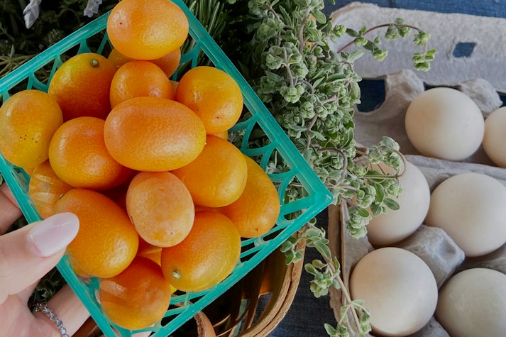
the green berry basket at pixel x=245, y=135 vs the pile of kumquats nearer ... The pile of kumquats
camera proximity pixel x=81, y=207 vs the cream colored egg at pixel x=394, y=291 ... Pixel x=81, y=207
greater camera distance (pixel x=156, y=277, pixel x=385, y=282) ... Pixel x=385, y=282
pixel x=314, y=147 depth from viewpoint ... 352mm
